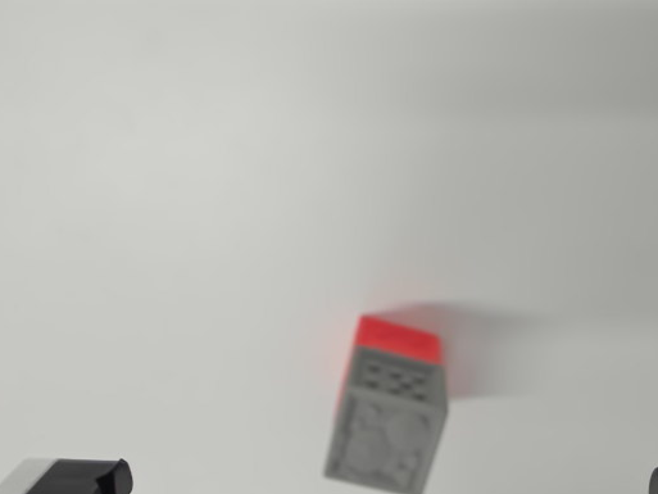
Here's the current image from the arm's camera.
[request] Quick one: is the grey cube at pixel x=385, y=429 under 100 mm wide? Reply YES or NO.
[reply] YES
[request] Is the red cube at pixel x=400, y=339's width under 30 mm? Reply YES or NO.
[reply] NO
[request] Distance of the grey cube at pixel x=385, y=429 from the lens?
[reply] I'd say 330 mm.
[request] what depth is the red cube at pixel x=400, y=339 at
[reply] Close to 406 mm.
